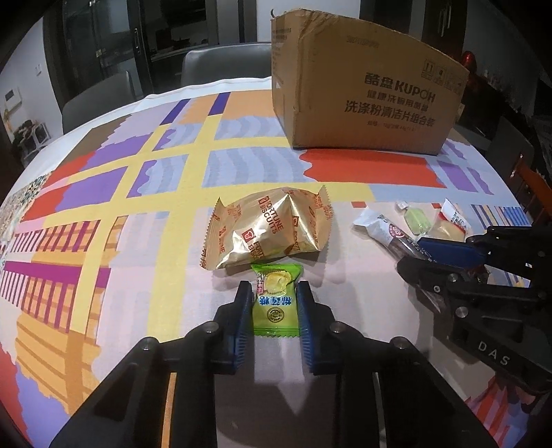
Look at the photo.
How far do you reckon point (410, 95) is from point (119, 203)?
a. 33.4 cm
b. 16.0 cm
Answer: a
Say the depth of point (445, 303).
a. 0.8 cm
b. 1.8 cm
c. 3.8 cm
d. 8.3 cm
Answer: d
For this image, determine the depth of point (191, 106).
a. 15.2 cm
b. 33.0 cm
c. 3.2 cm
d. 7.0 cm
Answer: b
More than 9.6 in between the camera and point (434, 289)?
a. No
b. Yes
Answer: a
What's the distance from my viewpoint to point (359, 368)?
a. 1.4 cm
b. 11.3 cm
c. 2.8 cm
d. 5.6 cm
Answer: d
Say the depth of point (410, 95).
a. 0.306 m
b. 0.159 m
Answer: b
